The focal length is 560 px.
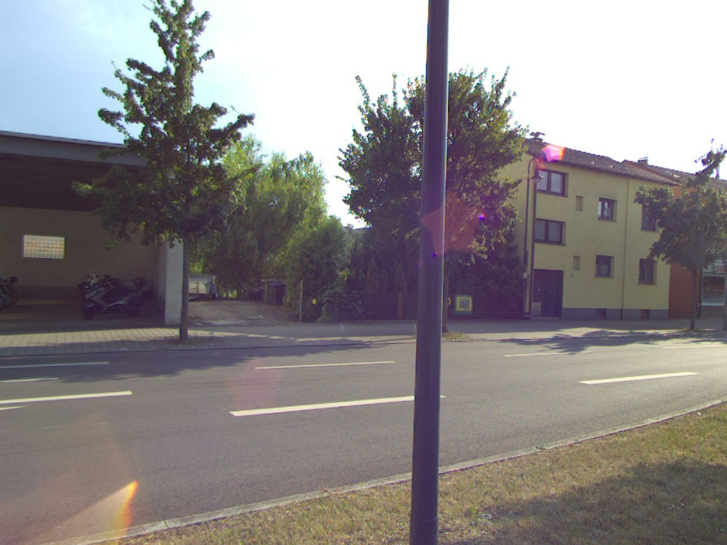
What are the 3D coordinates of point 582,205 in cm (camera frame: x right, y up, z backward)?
(1061, 311, -2703)

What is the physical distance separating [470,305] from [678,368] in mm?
13713

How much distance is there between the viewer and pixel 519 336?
17.3 metres

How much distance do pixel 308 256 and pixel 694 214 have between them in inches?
629

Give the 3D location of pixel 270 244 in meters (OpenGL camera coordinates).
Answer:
(-4.82, 1.36, -29.71)

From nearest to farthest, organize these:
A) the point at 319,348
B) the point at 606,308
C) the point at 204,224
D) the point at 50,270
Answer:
1. the point at 319,348
2. the point at 204,224
3. the point at 606,308
4. the point at 50,270

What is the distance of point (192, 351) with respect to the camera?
12.0 metres

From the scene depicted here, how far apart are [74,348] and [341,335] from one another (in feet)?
22.1

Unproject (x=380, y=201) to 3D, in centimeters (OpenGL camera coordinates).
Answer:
(52, 203, -1679)

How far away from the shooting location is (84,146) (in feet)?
54.4

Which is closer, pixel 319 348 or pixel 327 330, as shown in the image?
pixel 319 348

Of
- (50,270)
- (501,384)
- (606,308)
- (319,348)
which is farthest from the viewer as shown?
(50,270)

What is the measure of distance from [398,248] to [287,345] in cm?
1453

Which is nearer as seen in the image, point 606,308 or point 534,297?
point 534,297

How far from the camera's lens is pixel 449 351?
1290 cm

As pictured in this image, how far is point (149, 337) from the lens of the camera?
1399 cm

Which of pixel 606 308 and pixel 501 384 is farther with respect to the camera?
pixel 606 308

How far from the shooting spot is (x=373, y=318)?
2085 cm

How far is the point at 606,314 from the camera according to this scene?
27595mm

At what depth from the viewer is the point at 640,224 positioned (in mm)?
29674

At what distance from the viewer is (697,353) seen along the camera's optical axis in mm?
13277

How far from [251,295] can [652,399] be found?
22.5m

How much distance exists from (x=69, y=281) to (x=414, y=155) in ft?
115
